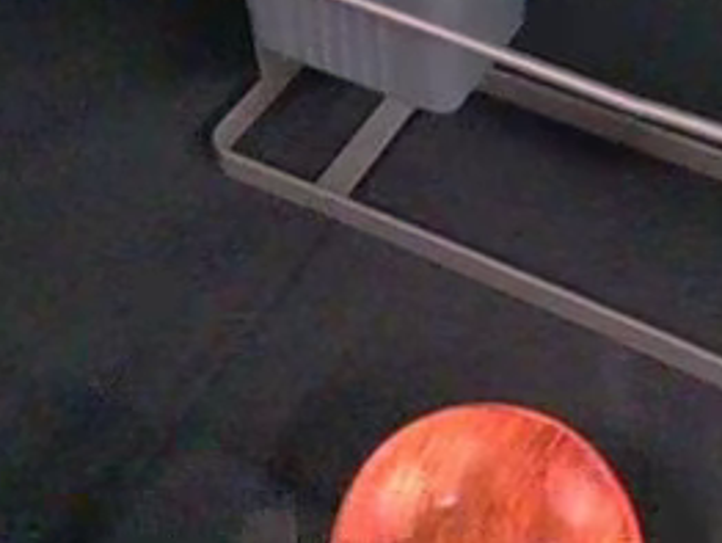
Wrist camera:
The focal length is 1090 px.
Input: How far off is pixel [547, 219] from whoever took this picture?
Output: ~11.4 inches.
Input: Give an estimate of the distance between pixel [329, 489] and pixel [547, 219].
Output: ~3.6 inches.
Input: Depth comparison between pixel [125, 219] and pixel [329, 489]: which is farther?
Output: Pixel [125, 219].
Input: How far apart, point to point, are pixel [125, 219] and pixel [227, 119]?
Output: ~1.6 inches.
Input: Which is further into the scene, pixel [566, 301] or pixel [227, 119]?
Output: Pixel [227, 119].
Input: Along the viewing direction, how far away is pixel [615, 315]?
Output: ~10.2 inches.
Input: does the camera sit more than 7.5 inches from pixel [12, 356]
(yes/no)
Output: Yes.
